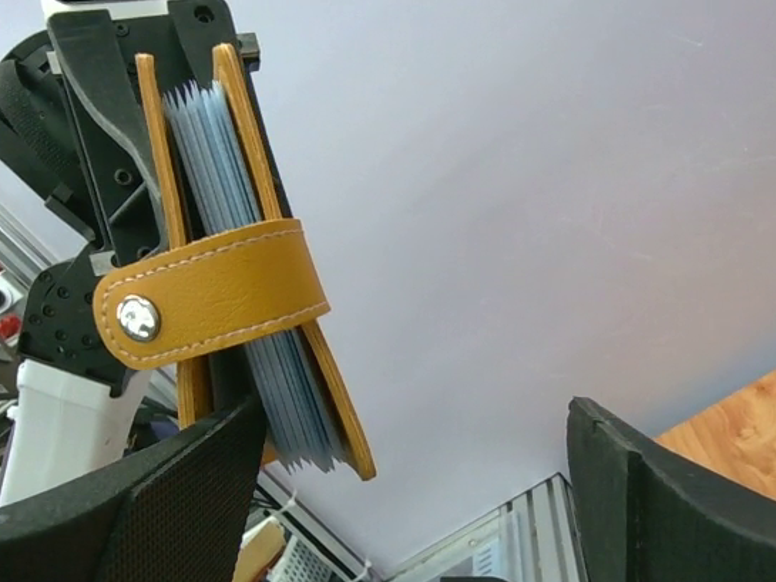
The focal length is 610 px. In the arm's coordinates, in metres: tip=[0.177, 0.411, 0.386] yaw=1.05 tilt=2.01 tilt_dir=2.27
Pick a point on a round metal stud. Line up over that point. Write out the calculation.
Round metal stud: at (137, 313)
Going straight down, the gripper lands at: (415, 412)
Error right in the image ≈ -0.025 m
Error up in the image ≈ -0.021 m (measured parallel to the ground, though from here the point appears above the landing spot)
Image right, in the arm's axes = (cos(yaw), sin(yaw)) = (cos(1.05), sin(1.05)) = (0.498, 0.867)
Image up, in the arm's axes = (-sin(yaw), cos(yaw)) = (-0.867, 0.498)
Move = error right * image right + error up * image up = -0.025 * (0.498, 0.867) + (-0.021) * (-0.867, 0.498) = (0.006, -0.032) m
Goal = tip + move = (0.177, 0.411) + (0.006, -0.032) = (0.183, 0.379) m
Distance to move = sqrt(0.006^2 + (-0.032)^2) = 0.033 m
Lined up already (within 0.02 m)? 0.033 >= 0.02, so no
